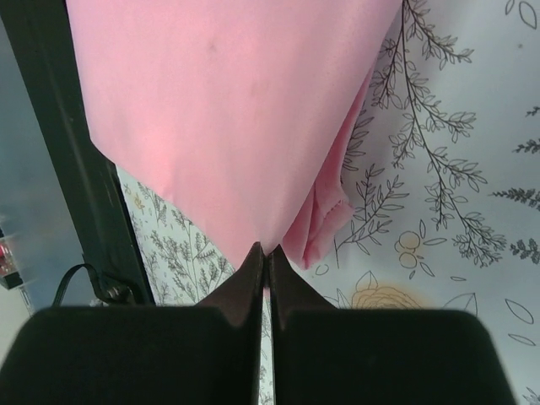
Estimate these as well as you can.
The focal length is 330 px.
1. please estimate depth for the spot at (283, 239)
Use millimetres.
Around 160 millimetres.
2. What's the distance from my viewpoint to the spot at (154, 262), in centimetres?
Around 30.3 centimetres.
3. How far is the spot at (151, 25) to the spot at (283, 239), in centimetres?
Around 14.0 centimetres.
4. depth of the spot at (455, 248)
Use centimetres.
Around 14.0 centimetres.
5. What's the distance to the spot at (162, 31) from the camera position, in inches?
Around 7.1 inches.
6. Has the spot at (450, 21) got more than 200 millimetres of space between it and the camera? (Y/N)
N.
